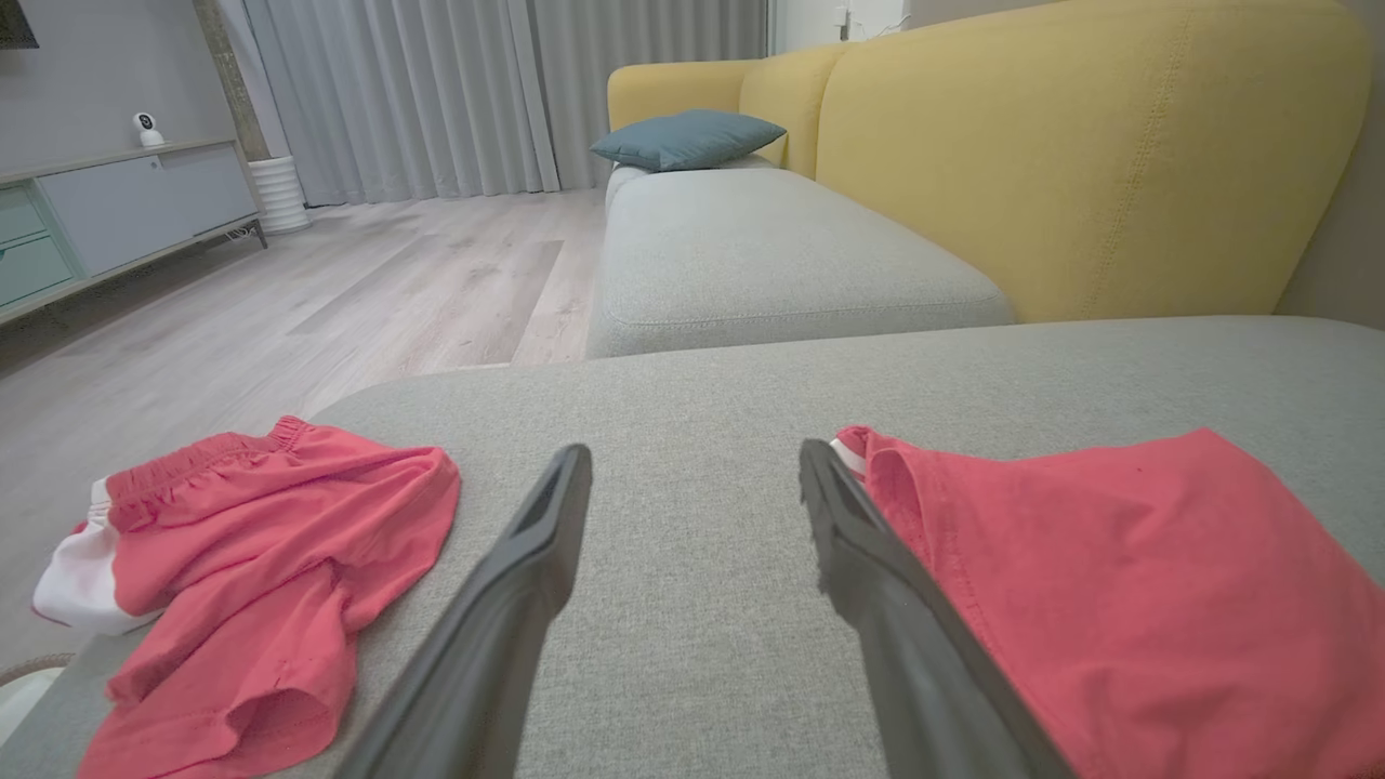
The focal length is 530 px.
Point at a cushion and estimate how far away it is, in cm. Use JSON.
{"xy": [699, 683], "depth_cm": 21.0}
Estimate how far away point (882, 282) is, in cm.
68.0
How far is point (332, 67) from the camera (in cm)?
305.2
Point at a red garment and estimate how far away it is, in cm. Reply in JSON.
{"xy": [1161, 596], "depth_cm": 19.5}
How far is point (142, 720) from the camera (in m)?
0.183
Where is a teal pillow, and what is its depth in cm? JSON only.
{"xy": [695, 139], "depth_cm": 159.8}
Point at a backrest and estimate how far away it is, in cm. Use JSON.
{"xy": [1104, 139], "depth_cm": 57.4}
